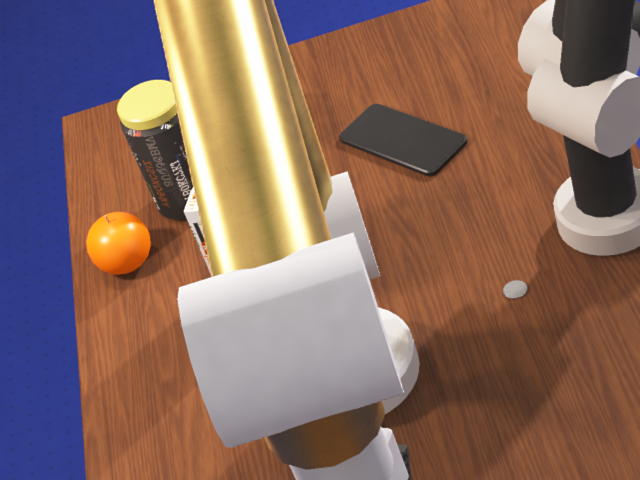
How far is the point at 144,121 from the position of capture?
157.1 cm

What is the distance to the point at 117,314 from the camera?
1589 mm

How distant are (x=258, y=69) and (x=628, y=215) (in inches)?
24.38

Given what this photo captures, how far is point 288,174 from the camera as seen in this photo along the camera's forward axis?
88.9 centimetres

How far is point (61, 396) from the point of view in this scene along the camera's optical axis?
2487 millimetres

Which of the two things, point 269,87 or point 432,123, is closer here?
point 269,87

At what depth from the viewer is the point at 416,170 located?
5.338 ft

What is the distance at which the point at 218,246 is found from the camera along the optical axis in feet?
2.863

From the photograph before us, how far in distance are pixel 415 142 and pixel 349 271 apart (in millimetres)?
855

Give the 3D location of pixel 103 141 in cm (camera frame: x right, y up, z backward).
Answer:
(-26.4, 12.0, -181.8)

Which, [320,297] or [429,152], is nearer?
[320,297]

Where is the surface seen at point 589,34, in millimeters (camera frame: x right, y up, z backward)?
(241, 184, -1332)

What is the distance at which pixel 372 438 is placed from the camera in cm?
87.5

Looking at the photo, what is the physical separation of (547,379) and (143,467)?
39.3 centimetres

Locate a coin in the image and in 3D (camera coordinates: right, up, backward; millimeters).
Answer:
[515, 289], at (193, -49, -1466)

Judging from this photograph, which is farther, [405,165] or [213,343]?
[405,165]

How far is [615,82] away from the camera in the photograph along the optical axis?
4.417 ft

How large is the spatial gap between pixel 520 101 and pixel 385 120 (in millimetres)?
154
